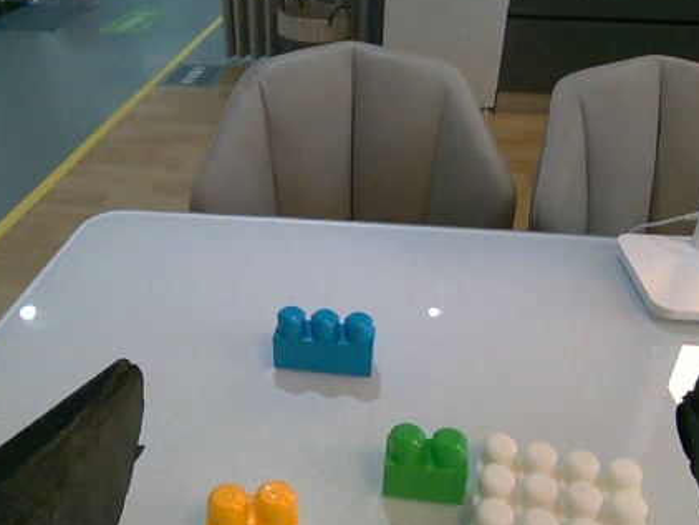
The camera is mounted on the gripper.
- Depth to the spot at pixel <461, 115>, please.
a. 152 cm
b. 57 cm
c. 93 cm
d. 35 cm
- c
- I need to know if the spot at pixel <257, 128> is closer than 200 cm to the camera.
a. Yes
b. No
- a
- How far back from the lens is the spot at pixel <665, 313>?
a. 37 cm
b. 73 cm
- b
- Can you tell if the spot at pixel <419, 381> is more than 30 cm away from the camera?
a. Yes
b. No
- a
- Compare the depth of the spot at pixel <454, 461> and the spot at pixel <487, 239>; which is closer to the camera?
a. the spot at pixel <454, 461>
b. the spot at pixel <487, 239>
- a
